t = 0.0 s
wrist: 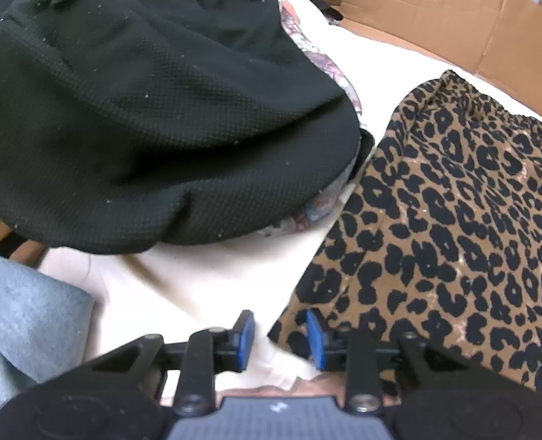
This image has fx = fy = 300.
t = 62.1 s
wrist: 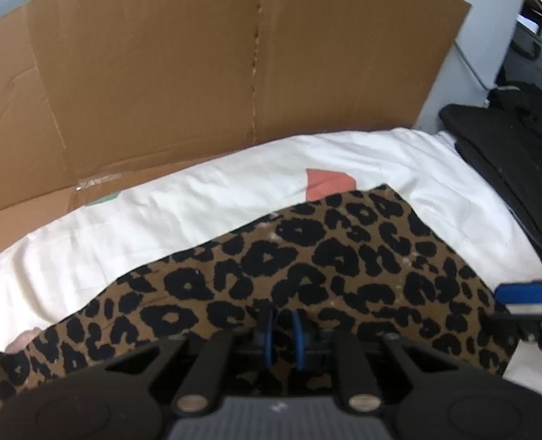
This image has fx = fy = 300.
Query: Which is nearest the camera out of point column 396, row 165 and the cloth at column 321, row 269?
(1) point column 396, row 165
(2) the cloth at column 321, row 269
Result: 2
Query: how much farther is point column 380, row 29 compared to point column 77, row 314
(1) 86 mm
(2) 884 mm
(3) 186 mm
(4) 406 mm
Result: 1
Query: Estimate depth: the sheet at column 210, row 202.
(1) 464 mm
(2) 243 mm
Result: 2
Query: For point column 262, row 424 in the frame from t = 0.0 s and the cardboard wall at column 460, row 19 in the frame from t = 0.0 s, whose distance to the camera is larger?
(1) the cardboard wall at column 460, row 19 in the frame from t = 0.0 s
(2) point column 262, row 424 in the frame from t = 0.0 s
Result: 1
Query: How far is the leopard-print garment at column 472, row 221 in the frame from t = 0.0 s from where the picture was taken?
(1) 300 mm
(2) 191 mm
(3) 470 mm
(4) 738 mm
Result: 2
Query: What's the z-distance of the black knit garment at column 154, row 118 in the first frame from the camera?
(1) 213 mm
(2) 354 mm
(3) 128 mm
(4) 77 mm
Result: 3
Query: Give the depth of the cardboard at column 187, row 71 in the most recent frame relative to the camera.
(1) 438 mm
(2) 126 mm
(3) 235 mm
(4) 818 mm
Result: 3
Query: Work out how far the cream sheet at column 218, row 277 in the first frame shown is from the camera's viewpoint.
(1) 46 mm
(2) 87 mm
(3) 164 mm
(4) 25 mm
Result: 3
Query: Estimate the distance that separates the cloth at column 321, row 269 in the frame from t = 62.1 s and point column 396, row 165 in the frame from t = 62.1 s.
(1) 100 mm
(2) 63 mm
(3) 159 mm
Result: 3
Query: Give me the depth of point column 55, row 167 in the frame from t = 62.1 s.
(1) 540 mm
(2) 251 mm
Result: 2
